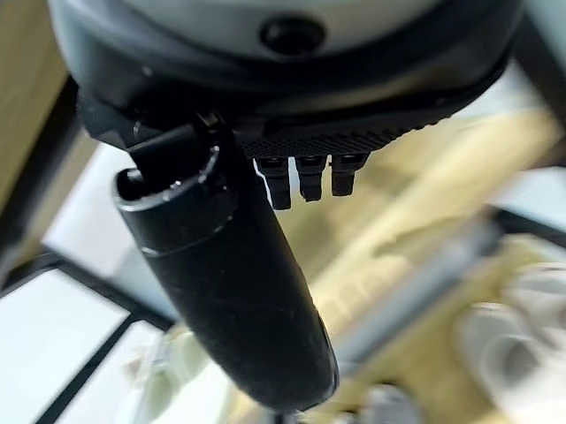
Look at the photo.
[INFO] the point at (277, 300) camera distance: 71 mm
[INFO] the point at (233, 56) distance from the point at (277, 300): 56 mm
[INFO] farther target (the point at (531, 60), the point at (289, 276)): The point at (531, 60)
[INFO] the point at (191, 289) observed depth: 65 mm
[INFO] the point at (233, 56) distance from viewpoint: 44 mm
[INFO] the point at (123, 200) to the point at (289, 276) straight line: 44 mm
[INFO] the point at (123, 200) distance from lens: 58 mm
